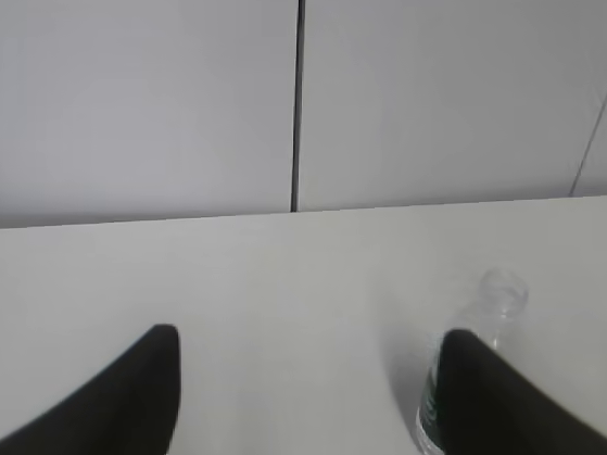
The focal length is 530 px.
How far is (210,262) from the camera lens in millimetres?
595

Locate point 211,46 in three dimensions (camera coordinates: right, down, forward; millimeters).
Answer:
(-95, -187, 547)

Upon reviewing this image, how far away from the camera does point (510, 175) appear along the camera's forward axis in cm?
72.1

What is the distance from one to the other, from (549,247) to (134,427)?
640 millimetres

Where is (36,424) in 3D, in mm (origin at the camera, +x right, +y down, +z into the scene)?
(-39, 29, 80)

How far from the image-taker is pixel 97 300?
1.783 feet

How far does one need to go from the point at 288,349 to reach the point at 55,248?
29.6 centimetres

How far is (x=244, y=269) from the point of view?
1.927 ft

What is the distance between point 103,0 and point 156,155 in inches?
6.83

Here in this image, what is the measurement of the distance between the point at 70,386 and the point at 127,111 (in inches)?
11.24

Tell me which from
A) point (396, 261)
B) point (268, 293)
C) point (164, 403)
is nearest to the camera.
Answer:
point (164, 403)

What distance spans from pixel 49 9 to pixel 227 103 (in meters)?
0.191

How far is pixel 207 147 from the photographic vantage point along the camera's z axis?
61.8 cm

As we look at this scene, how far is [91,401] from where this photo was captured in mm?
86

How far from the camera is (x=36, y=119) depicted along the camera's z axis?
0.572m

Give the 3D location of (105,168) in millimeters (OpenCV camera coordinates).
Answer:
(-228, -68, 619)

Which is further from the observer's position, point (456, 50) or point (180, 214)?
point (180, 214)

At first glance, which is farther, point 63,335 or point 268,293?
point 268,293

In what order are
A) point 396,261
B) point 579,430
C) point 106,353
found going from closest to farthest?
point 579,430 < point 106,353 < point 396,261

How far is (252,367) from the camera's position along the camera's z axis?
19.12 inches

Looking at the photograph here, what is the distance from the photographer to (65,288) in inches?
21.81

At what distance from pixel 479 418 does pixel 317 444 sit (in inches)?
14.19

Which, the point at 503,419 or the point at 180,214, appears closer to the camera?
the point at 503,419
